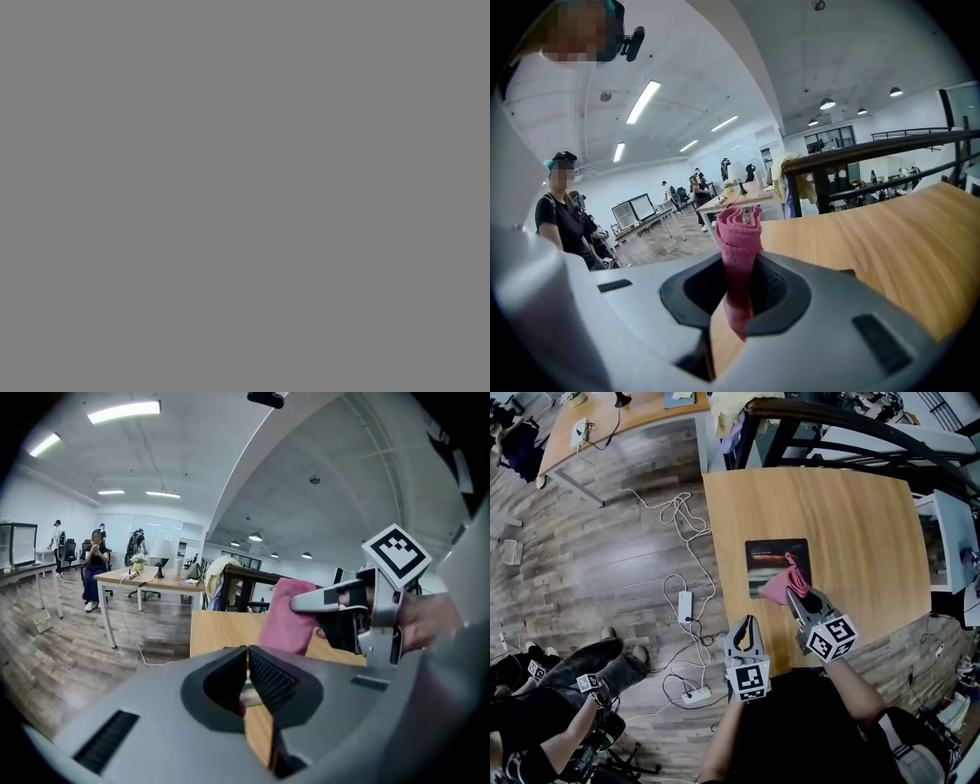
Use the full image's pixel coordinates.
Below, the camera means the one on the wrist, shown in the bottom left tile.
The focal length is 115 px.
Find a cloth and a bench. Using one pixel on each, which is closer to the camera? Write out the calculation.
Cloth: at (285, 616), depth ≈ 17.3 cm
Bench: at (218, 631), depth ≈ 44.8 cm
Comparison: 17.3 < 44.8
Closer to the camera: cloth
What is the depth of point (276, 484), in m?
2.39
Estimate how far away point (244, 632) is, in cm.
48.1
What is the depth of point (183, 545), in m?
4.36
